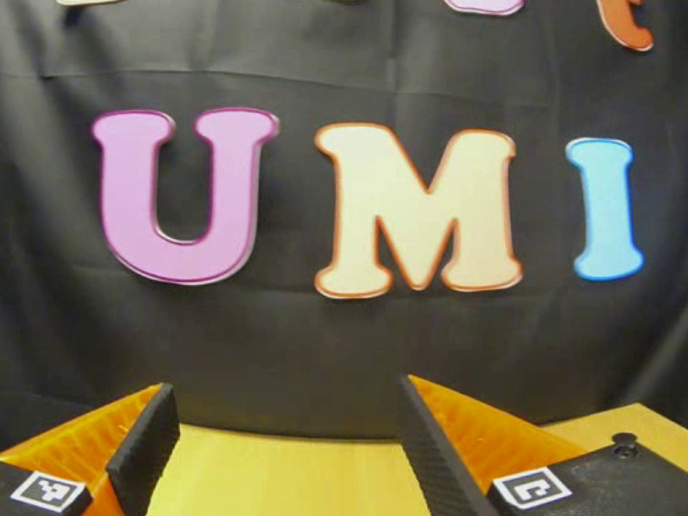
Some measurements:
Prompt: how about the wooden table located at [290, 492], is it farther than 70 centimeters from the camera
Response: No.

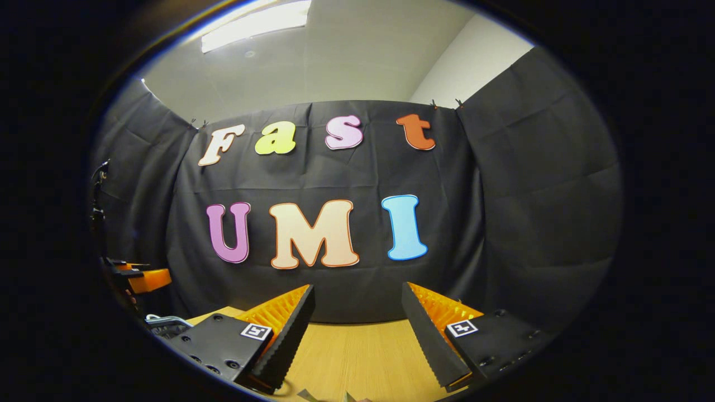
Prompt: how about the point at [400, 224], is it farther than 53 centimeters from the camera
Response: Yes.

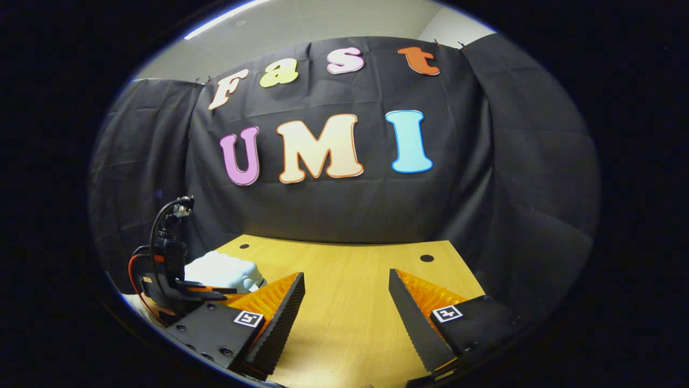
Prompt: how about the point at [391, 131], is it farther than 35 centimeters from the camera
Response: Yes.

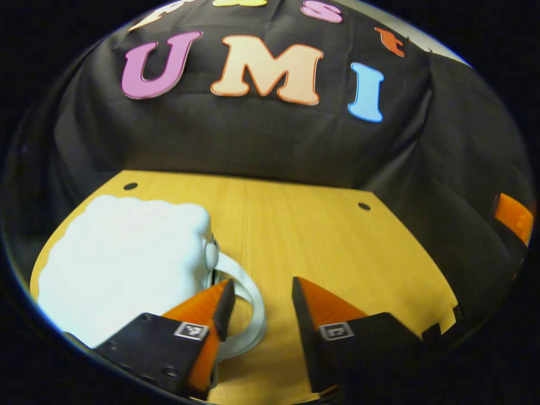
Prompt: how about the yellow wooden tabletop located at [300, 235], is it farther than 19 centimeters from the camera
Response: Yes.

